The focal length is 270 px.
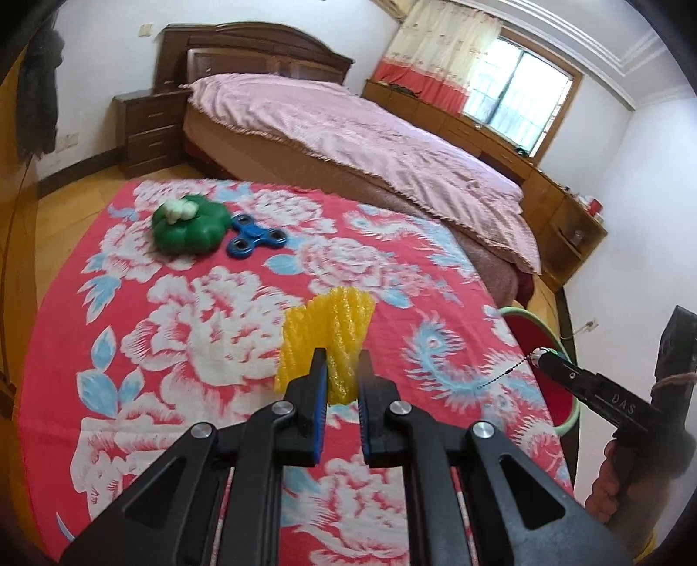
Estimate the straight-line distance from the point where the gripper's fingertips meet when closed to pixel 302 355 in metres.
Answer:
0.022

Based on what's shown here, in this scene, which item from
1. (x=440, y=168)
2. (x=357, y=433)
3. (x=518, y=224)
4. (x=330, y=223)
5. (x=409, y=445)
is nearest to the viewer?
(x=409, y=445)

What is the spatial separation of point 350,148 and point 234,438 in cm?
99.3

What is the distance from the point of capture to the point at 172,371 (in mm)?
163

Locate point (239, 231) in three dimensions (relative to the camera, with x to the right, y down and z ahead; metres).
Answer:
(-0.121, -0.065, 0.285)

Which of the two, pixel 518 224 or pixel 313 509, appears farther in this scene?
pixel 518 224

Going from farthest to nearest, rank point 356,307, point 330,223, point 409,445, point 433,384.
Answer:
point 330,223, point 433,384, point 356,307, point 409,445

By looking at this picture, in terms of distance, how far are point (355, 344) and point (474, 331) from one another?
0.240 metres

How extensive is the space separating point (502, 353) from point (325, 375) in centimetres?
28.6

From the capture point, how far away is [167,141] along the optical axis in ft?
3.848

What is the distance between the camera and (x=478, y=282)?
390mm

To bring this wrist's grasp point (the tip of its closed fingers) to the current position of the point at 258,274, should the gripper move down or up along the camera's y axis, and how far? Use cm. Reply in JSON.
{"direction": "up", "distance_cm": 4.8}

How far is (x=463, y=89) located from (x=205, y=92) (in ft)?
9.480

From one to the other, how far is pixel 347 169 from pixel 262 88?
106.0cm

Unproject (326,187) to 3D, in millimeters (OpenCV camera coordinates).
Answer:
(-65, -353, 897)

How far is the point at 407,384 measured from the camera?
8.80 inches

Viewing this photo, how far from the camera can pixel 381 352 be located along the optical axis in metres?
0.240

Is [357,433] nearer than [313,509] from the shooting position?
No

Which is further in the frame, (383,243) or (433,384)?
(383,243)

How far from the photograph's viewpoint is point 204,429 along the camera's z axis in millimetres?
64

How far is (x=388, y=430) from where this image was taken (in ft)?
0.241

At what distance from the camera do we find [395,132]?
1.466m

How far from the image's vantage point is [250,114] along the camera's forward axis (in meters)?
0.991

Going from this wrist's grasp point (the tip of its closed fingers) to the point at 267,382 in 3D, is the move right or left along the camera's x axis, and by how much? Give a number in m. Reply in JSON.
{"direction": "left", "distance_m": 0.058}

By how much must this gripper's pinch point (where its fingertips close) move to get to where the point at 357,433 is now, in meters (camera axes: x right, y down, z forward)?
(0.010, 0.074, 0.050)

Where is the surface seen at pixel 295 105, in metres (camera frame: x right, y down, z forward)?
(-0.275, -1.008, 1.212)

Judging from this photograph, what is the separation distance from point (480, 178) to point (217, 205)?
1.486m
